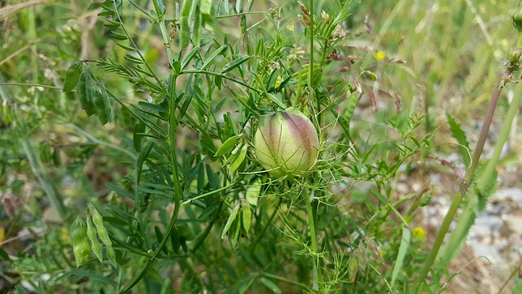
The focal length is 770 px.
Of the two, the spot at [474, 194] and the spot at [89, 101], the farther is the spot at [474, 194].
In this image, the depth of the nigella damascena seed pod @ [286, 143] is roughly 28.8cm.
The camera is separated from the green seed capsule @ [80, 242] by 30.1cm.
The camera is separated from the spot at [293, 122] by 28.9cm.
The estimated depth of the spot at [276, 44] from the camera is 31.4cm.
